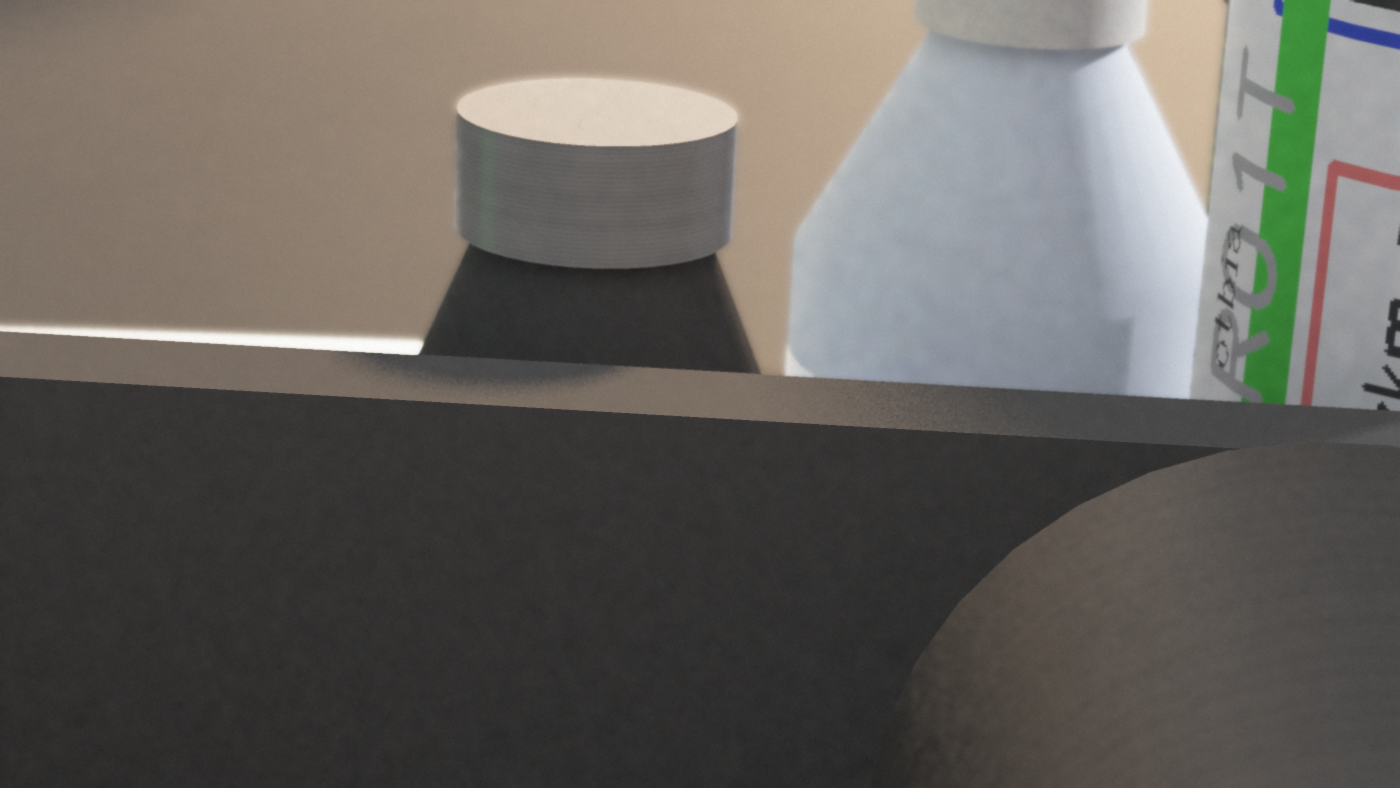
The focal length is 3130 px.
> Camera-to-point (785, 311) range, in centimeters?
72.1
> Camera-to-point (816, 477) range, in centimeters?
28.8
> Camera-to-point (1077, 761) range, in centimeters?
21.2
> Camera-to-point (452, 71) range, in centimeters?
93.2
